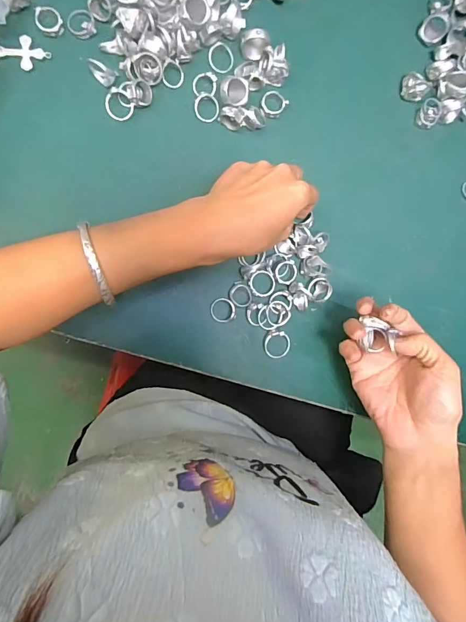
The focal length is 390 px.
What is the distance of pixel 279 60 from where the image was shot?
14.03 inches

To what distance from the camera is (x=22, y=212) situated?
0.330m

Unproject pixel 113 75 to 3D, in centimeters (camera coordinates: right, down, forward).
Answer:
(-10.5, -20.6, 33.8)

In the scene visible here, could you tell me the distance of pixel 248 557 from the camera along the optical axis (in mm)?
207

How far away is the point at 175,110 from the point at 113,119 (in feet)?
0.185

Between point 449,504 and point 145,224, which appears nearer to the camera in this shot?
point 145,224

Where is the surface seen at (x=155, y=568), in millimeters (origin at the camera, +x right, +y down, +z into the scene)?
(-38, 127, 191)

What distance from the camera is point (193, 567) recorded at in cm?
19.9

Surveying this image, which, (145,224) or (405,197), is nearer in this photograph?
(145,224)

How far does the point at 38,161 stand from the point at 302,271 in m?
0.253

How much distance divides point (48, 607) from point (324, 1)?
1.655 ft

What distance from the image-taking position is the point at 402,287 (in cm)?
39.8

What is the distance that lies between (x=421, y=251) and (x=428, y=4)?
0.254m

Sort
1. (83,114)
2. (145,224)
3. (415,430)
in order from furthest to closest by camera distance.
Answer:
(83,114)
(415,430)
(145,224)

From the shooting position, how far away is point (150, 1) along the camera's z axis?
329 mm

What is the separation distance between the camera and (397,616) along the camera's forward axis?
0.714 ft

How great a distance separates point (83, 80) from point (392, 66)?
0.999ft

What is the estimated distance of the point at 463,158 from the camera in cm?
41.2

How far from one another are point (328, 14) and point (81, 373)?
95.2cm

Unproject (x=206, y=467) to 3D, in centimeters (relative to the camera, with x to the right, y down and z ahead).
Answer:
(-1.7, 10.2, 25.5)

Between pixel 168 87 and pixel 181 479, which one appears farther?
pixel 168 87

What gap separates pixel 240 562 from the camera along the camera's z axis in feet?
0.671

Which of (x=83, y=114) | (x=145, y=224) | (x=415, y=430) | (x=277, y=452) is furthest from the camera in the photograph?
(x=277, y=452)
